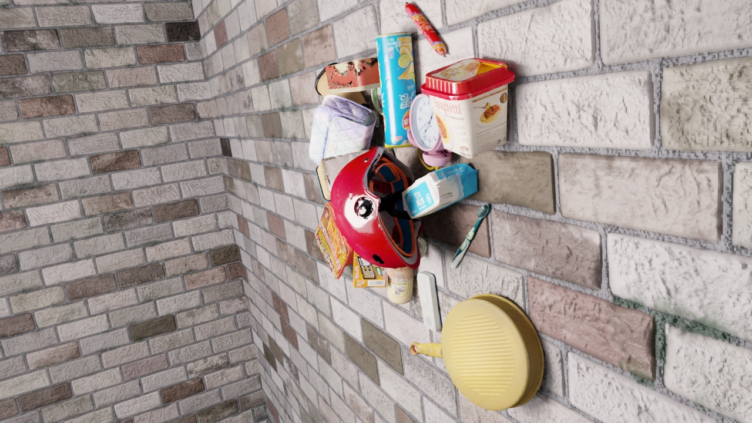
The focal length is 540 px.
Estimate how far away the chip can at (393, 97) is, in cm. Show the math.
Edge pixels: (392, 33), (402, 147)
Physical size across the line of sight ≈ 22.0 cm
Apparent size = √((402 - 392)² + (147 - 33)²) = 114 px
Distance from the camera = focal length · physical size / apparent size = 540 · 22.0 / 114 = 104.2 cm
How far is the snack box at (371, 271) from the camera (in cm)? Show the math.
Edge pixels: (352, 275), (387, 275)
Physical size across the line of sight ≈ 7.9 cm
Apparent size = 387 - 352 = 35 px
Distance from the camera = focal length · physical size / apparent size = 540 · 7.9 / 35 = 121.9 cm
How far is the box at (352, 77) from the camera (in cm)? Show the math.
Edge pixels: (326, 79), (379, 72)
Physical size across the line of sight ≈ 11.0 cm
Apparent size = √((379 - 326)² + (79 - 72)²) = 53 px
Distance from the camera = focal length · physical size / apparent size = 540 · 11.0 / 53 = 112.1 cm
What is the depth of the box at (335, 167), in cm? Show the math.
Edge pixels: (367, 150), (326, 200)
Physical size across the line of sight ≈ 14.0 cm
Apparent size = √((367 - 326)² + (200 - 150)²) = 65 px
Distance from the camera = focal length · physical size / apparent size = 540 · 14.0 / 65 = 116.3 cm
